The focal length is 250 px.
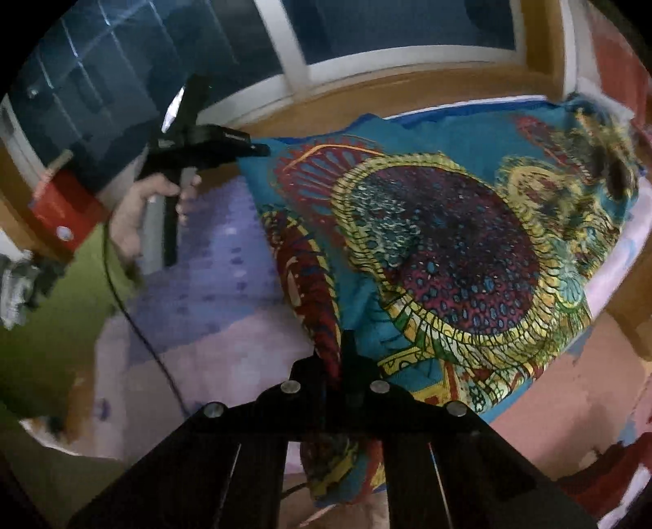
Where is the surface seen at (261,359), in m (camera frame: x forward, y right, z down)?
(0.204, -0.057, 0.077)

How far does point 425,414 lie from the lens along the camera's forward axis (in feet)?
0.21

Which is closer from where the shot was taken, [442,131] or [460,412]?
[460,412]

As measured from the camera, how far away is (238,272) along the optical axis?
26.3cm

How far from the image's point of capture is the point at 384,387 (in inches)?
3.23

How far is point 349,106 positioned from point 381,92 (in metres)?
0.07

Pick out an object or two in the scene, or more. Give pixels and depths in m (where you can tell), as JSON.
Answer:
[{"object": "bedsheet", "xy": [212, 285], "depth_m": 0.261}, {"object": "green sleeve", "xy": [53, 309]}, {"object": "cloth", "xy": [448, 244]}]

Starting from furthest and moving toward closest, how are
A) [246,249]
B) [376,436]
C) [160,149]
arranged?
[246,249]
[160,149]
[376,436]

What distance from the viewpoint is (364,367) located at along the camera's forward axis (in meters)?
0.10

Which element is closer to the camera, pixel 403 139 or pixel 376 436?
pixel 376 436

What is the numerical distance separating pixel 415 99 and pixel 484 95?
0.596 feet

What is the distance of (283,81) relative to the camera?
0.38 metres

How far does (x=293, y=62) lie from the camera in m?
0.36

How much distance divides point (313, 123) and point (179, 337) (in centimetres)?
37.9

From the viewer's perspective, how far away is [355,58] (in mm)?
368

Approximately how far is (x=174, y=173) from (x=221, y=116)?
0.961 feet

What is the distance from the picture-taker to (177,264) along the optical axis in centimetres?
30.0

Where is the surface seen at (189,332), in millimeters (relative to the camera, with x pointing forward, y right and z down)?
(236, -149, 66)
